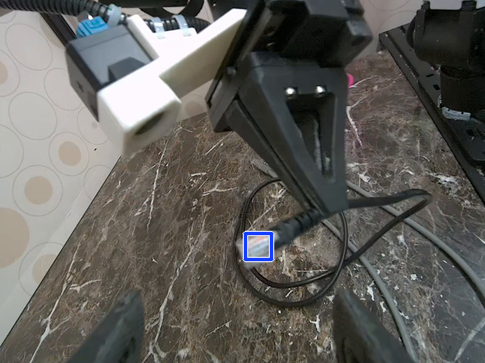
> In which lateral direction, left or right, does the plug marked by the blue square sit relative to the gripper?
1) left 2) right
2
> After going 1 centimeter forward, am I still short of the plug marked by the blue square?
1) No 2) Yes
2
